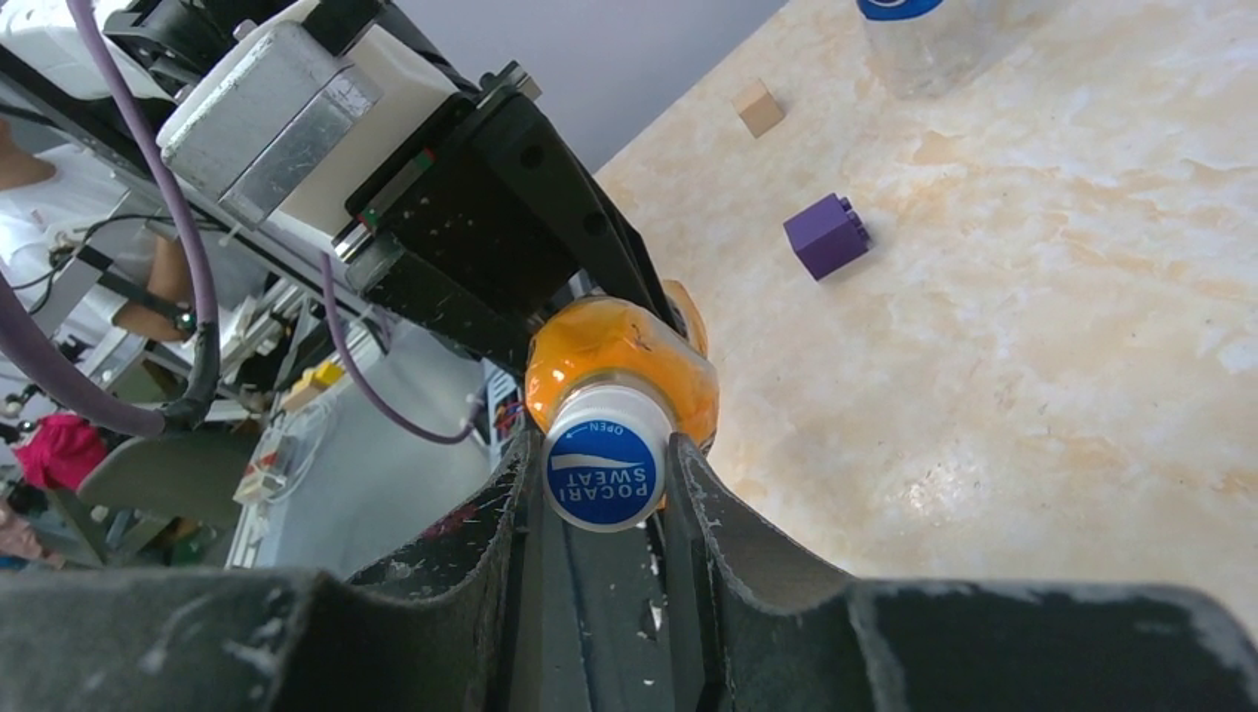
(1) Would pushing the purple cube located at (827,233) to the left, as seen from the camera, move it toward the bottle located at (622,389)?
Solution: yes
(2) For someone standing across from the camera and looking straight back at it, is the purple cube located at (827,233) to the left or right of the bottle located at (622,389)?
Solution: left
